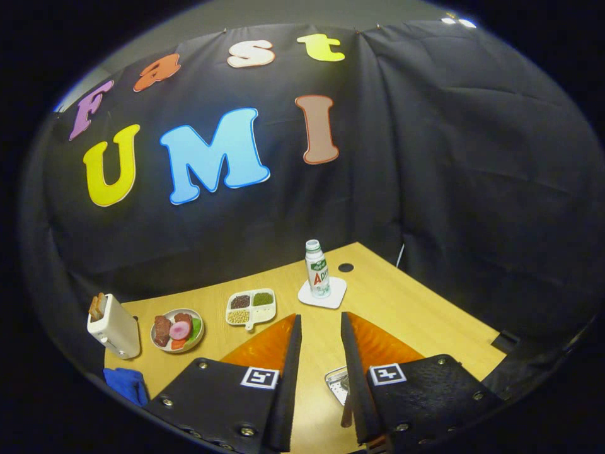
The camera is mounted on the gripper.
The estimated depth of the spot at (423,93) from the camera is 50.9 centimetres.
The depth of the spot at (188,183) is 64.9 centimetres.
Relative to the camera, the spot at (392,110) sits at a depth of 69.7 centimetres.
Seen from the camera, the spot at (412,218) lies at a depth of 80.5 centimetres.
The estimated depth of the spot at (368,116) from the camera is 73.9 centimetres.
The straight-line distance between the spot at (423,93) and the spot at (437,347) is 93.9 centimetres.
